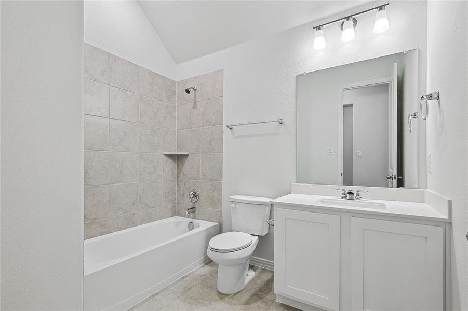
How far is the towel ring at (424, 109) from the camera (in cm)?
150.3
